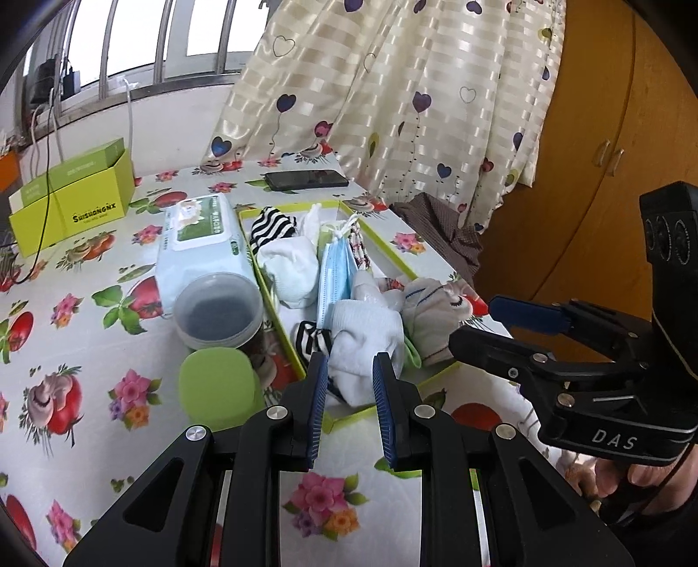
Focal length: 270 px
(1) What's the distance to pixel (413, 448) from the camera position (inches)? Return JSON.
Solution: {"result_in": 2.7}
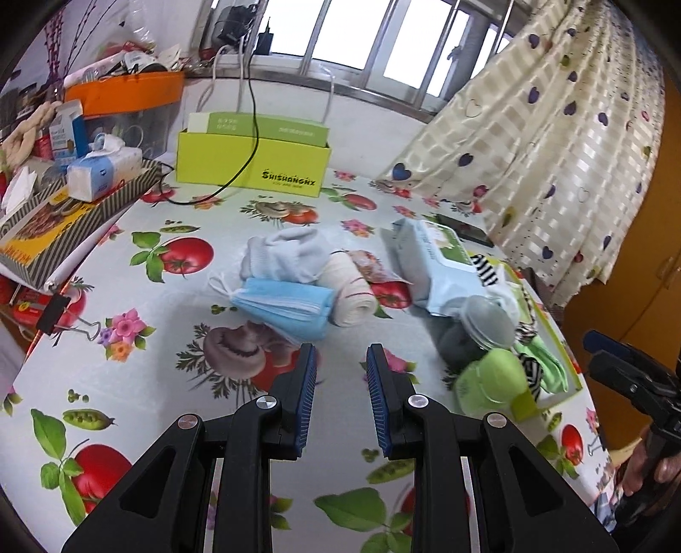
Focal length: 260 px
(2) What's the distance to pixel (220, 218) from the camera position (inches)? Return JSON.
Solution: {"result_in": 13.2}
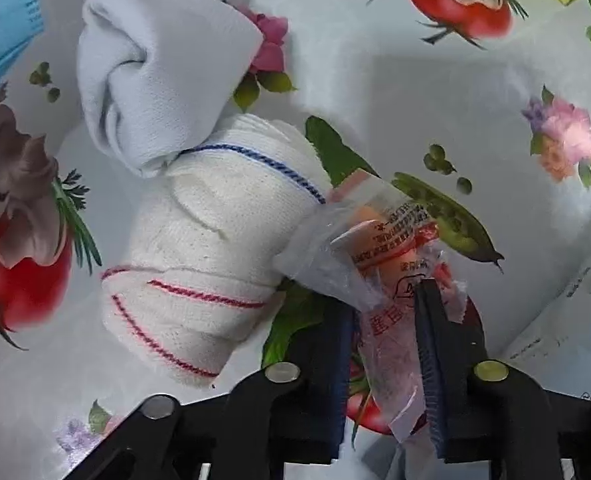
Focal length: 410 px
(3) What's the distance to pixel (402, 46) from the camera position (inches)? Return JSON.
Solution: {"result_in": 6.7}
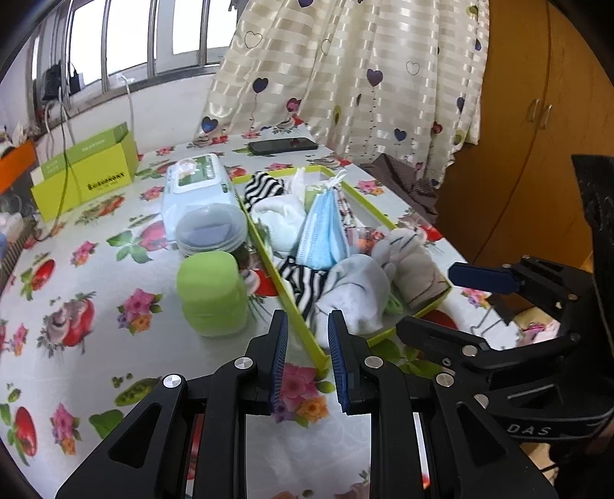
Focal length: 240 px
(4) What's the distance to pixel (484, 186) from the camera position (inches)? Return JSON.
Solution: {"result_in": 28.3}
